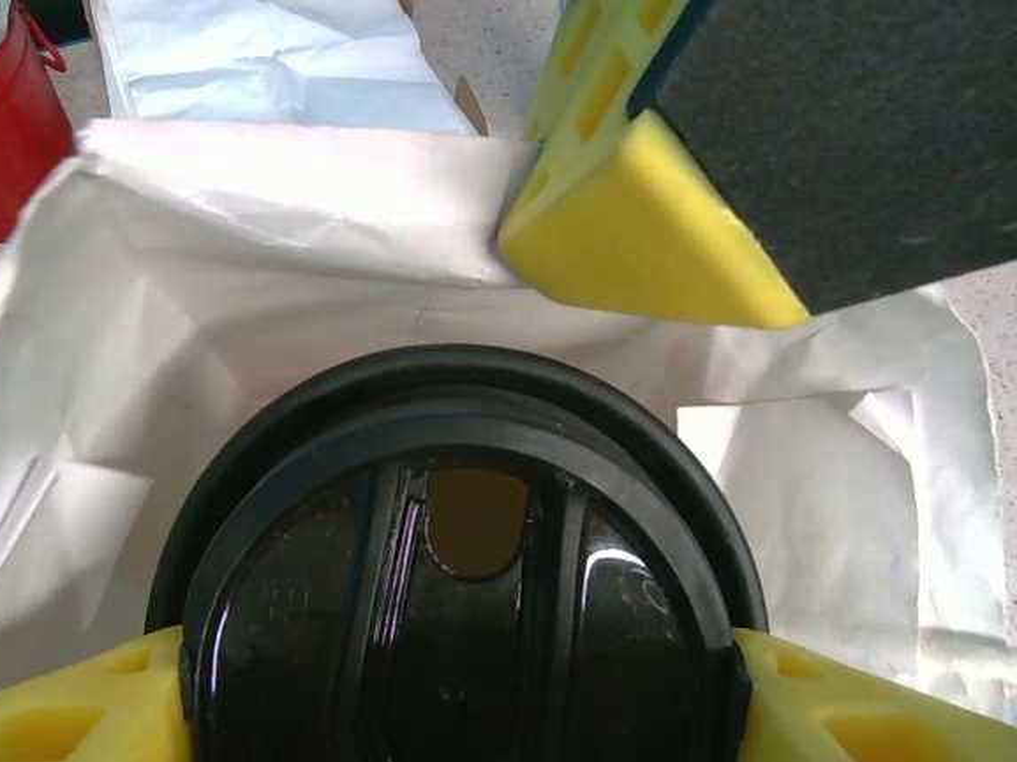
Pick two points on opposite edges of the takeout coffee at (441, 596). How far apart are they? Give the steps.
Real size ≈ 8.1 cm
Endpoints: (152, 596), (760, 596)
Apparent size = 760 - 152 = 608 px
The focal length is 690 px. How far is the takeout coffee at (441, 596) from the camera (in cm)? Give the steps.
Distance = focal length × real size / apparent size = 690 × 8.1 / 608 = 9.2 cm
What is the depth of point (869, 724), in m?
0.068
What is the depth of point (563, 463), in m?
0.080
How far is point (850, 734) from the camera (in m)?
0.067
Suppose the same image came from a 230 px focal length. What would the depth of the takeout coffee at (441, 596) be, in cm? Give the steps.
Distance = focal length × real size / apparent size = 230 × 8.1 / 608 = 3.1 cm
